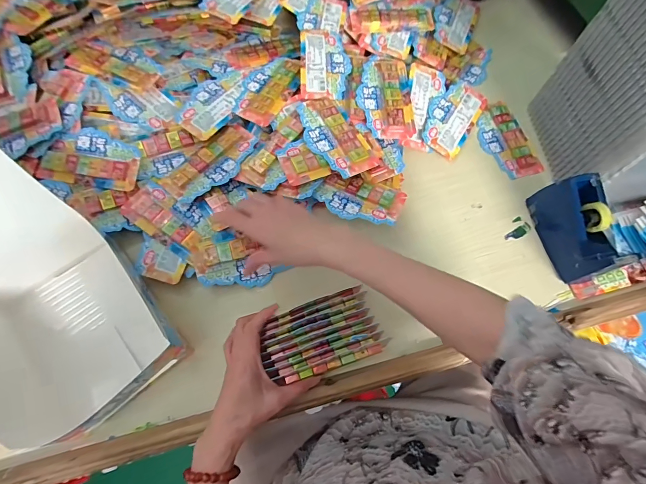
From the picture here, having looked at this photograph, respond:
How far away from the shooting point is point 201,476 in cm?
33.7

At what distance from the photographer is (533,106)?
0.589m

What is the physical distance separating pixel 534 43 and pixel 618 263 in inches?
18.34

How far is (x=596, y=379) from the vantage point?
0.808 feet

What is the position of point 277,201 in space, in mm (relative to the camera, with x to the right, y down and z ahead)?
(-54, -48, 420)

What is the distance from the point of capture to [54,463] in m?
0.388

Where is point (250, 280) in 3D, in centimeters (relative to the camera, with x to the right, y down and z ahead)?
(-9.9, 5.3, 47.7)

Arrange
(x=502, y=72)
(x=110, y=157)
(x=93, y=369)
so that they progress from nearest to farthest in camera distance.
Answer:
(x=93, y=369), (x=110, y=157), (x=502, y=72)

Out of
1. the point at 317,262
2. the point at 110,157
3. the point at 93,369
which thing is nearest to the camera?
the point at 317,262

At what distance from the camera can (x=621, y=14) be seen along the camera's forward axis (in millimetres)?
415

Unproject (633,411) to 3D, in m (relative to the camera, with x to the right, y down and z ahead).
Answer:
(0.202, 0.110, 0.227)

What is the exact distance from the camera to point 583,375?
0.251 m

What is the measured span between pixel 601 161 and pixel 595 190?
4.4 centimetres

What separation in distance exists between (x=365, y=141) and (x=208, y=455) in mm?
428

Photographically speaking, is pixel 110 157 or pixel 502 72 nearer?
pixel 110 157

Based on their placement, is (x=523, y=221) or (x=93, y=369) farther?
(x=523, y=221)

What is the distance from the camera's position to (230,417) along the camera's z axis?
37.0 cm

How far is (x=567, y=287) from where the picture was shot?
19.39 inches

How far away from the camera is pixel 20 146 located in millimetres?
474

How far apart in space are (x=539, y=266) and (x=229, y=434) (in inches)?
18.14

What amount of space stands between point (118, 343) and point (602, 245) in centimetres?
62.6

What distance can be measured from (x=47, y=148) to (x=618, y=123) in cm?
74.6
